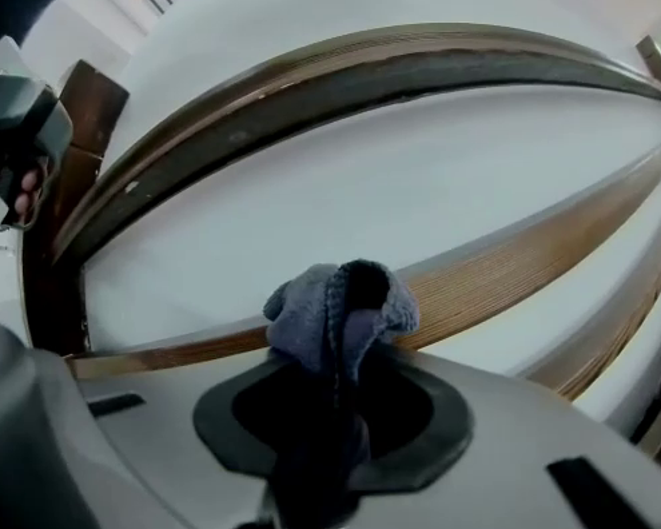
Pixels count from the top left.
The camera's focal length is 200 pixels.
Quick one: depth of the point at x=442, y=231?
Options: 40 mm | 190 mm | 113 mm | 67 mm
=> 190 mm
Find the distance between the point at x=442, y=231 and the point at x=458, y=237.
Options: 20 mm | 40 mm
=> 20 mm
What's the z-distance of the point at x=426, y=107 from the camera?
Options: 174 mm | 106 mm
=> 174 mm
